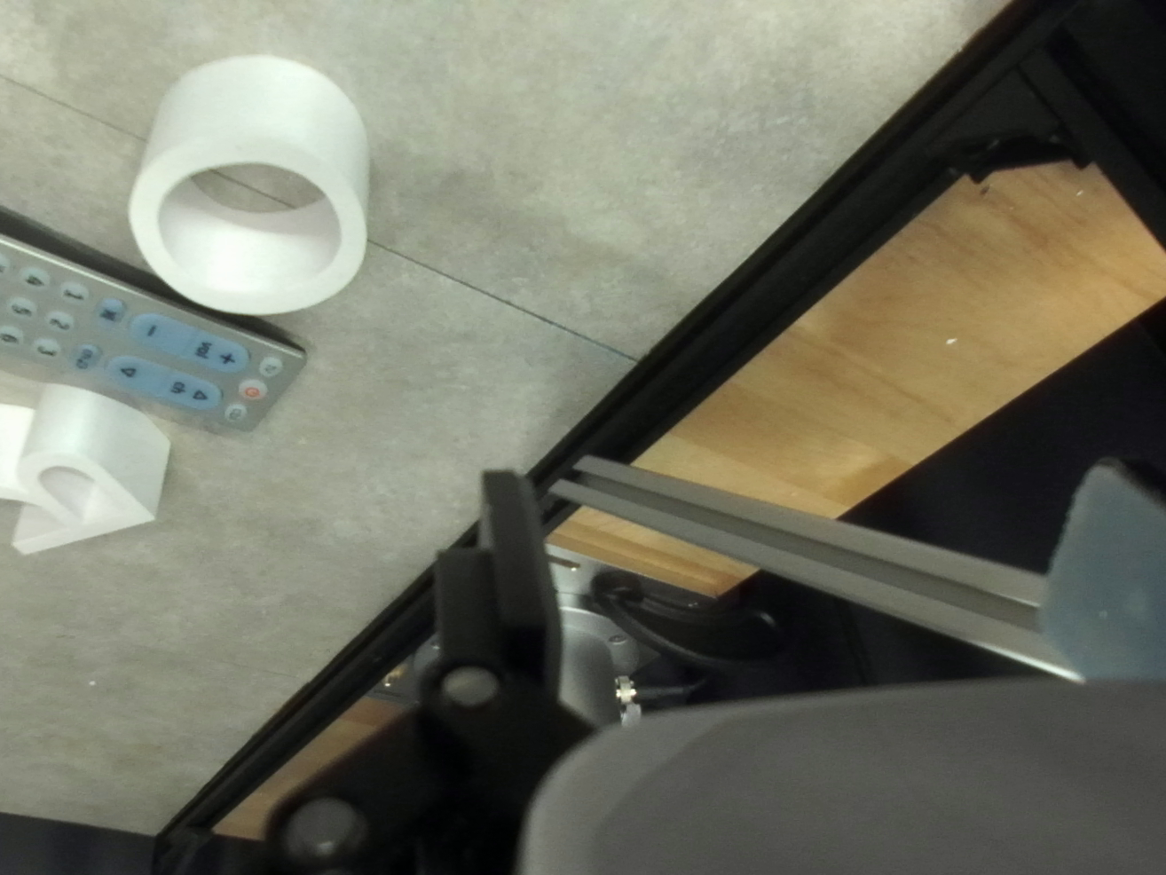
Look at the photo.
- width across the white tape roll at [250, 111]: 6cm.
